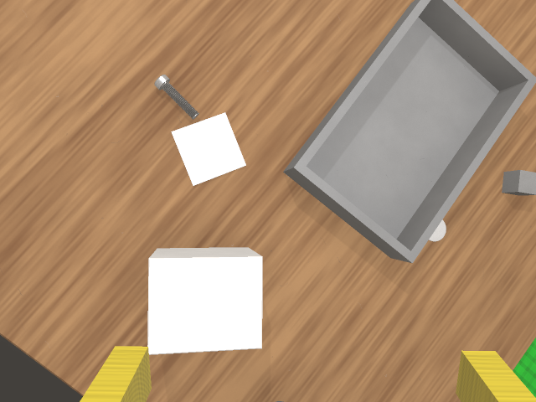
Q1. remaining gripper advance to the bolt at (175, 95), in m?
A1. Approximately 0.231 m

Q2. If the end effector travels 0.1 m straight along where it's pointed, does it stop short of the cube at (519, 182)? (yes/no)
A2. Yes

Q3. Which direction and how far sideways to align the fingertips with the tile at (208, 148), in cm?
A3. Left: 6.6 cm

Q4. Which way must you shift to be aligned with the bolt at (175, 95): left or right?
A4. Left

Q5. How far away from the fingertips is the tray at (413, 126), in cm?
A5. Approximately 30.5 cm

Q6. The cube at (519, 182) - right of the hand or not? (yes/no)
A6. Yes

